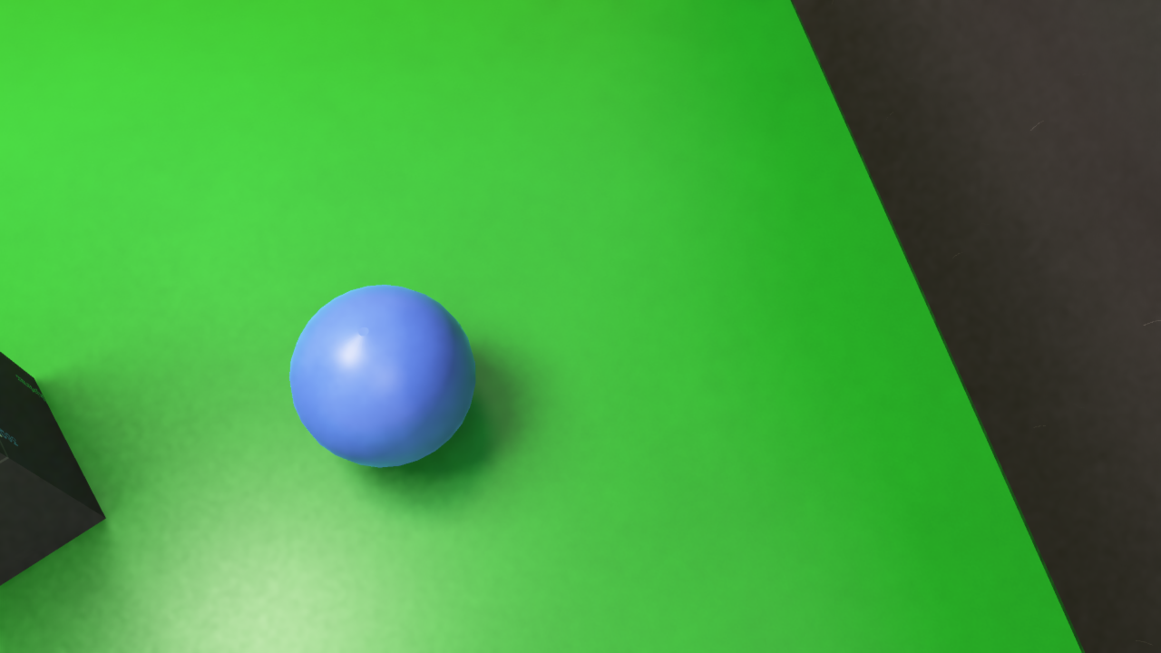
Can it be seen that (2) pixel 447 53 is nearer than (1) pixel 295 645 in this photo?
No

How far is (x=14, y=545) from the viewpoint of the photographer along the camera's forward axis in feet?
0.88

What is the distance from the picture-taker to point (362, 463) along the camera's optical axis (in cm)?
27.1

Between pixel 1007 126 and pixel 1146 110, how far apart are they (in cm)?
9.5

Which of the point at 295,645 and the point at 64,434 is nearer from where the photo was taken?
the point at 295,645

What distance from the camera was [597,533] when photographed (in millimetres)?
282

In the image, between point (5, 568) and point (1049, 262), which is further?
point (1049, 262)

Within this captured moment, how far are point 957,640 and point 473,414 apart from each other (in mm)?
166

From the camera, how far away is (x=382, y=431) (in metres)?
0.26

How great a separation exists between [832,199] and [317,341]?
0.20 m

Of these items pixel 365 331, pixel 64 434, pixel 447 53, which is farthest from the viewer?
pixel 447 53

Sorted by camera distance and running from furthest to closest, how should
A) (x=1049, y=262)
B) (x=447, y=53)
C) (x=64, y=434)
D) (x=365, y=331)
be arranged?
(x=1049, y=262) > (x=447, y=53) > (x=64, y=434) > (x=365, y=331)

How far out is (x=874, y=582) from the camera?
27.3 cm

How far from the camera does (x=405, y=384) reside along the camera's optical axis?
0.25 metres

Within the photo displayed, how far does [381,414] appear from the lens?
0.831ft

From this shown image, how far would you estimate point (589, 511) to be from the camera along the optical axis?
28.6cm

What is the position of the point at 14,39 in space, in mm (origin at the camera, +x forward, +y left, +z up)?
(398, 253, 128)

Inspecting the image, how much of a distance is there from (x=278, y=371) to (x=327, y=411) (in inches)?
2.68

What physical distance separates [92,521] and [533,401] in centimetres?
14.6

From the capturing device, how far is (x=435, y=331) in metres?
0.26

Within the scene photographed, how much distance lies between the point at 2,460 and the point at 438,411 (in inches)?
4.59

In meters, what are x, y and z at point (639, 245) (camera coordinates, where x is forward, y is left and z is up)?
(0.336, -0.022, 0.031)

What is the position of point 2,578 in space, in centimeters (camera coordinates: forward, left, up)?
(27.5, 17.9, -7.8)
